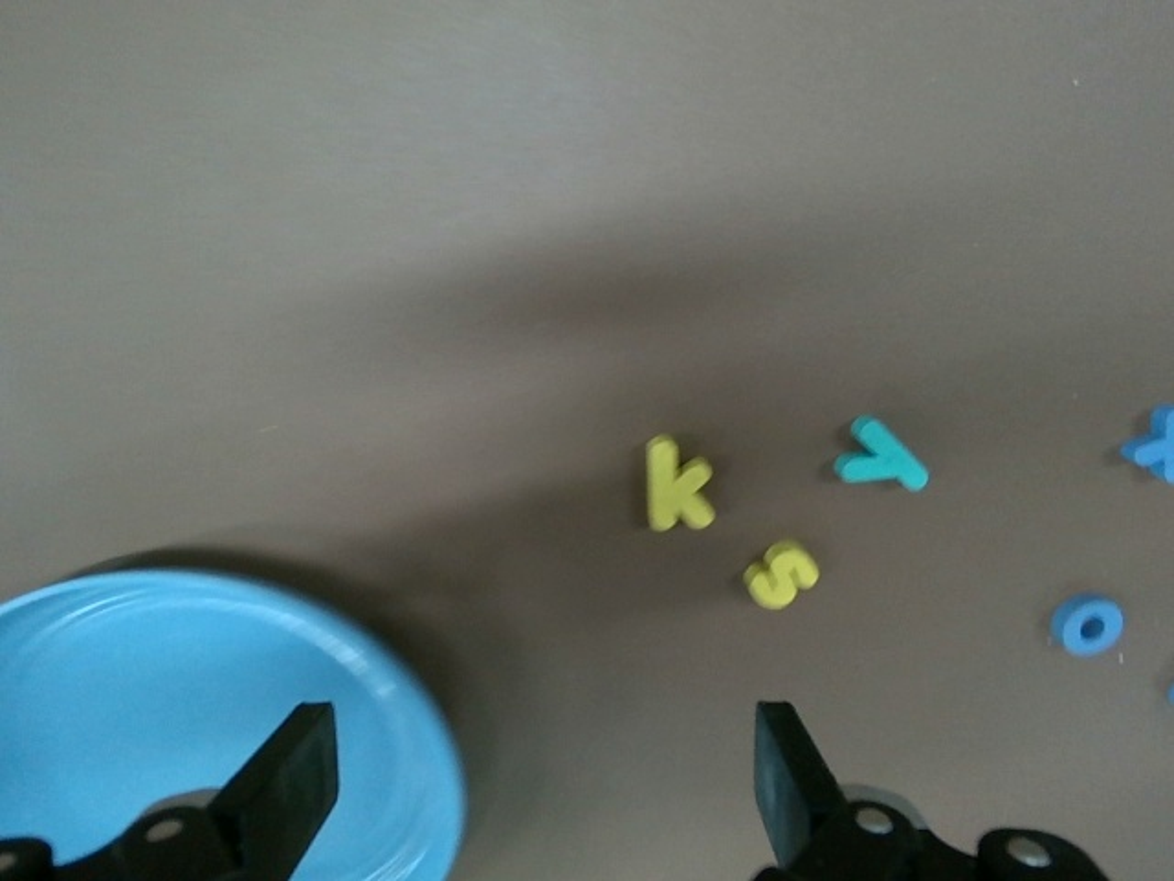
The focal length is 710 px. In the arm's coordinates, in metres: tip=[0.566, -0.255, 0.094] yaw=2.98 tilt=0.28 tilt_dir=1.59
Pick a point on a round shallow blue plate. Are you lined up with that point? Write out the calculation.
Round shallow blue plate: at (143, 678)
Where the gripper would land: (548, 519)
Offset right in the picture ≈ -0.152 m
Offset up in the picture ≈ -0.054 m
Picture right, in the arm's axes = (cos(yaw), sin(yaw)) = (cos(2.98), sin(2.98)) = (-0.987, 0.161)
Picture up, in the arm's axes = (-sin(yaw), cos(yaw)) = (-0.161, -0.987)
Move = offset right × picture right + offset up × picture up = -0.152 × (-0.987, 0.161) + (-0.054) × (-0.161, -0.987) = (0.159, 0.029) m
Goal = tip + move = (0.566, -0.255) + (0.159, 0.029) = (0.725, -0.226) m
Length of the move = √(0.159² + 0.029²) = 0.162 m
Lined up (within 0.02 m)? 0.162 ≥ 0.02, so no
